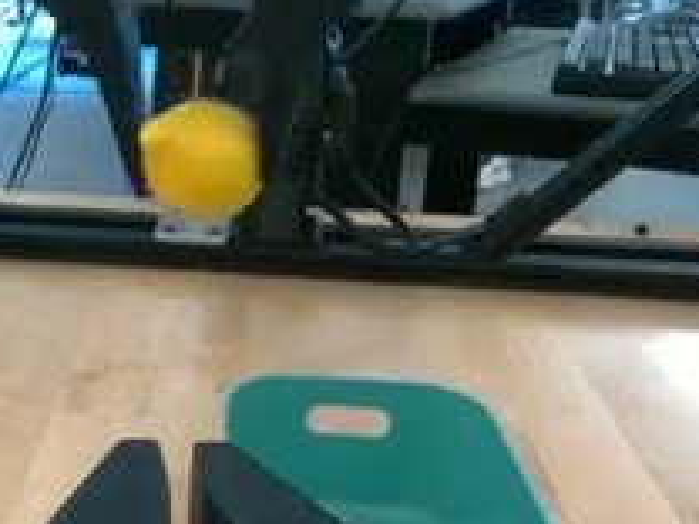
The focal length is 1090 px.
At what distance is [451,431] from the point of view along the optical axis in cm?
45.7

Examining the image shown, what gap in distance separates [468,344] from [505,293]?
9.8 cm

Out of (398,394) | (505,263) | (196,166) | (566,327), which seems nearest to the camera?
(196,166)

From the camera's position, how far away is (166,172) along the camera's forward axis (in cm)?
38.5

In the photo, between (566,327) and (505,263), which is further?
(505,263)

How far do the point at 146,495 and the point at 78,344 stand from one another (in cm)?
53.8

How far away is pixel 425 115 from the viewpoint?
3.743 ft

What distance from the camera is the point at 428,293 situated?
74.1 cm

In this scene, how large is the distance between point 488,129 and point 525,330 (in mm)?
456

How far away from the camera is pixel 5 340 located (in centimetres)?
59.7

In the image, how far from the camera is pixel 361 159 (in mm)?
1153

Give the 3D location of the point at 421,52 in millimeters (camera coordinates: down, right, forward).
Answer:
(-212, 66, 1159)

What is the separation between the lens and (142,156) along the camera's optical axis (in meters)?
0.389

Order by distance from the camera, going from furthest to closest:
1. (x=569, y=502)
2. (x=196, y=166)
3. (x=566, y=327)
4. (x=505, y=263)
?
(x=505, y=263) > (x=566, y=327) > (x=569, y=502) > (x=196, y=166)

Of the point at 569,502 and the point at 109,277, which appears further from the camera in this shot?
the point at 109,277

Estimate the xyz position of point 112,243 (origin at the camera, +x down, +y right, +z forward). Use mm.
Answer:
(-13, -164, 746)

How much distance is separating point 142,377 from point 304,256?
21.0cm

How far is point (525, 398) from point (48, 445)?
25.4 cm

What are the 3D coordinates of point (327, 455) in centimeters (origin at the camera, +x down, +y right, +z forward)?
(8.2, -1.0, 46.7)

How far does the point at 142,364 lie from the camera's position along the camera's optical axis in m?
0.589

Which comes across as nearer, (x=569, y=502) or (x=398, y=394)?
(x=398, y=394)

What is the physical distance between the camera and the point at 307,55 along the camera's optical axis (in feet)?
1.264

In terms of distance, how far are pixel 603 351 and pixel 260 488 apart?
0.604 meters
